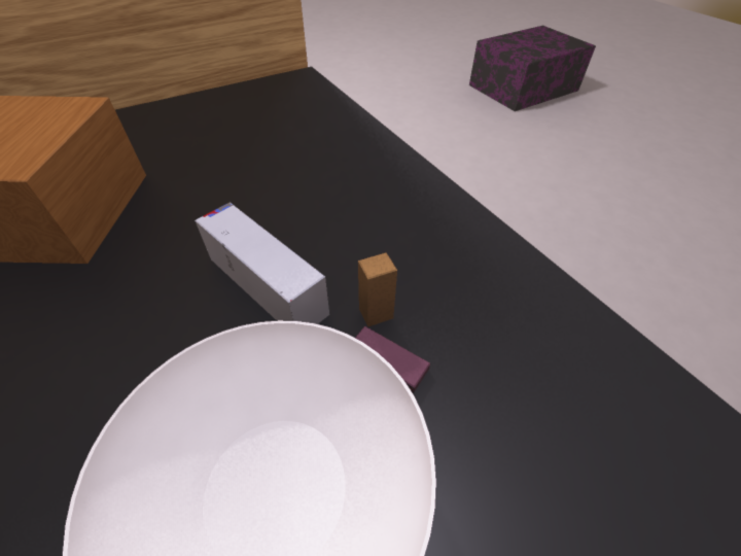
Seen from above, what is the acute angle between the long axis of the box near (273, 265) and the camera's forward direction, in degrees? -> 47
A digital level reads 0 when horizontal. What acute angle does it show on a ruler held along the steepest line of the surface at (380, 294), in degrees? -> 90
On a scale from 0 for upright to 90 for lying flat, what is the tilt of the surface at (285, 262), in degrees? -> 90
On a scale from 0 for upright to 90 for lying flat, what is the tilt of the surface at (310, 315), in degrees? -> 0
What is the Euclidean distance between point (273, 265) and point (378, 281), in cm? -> 7.1
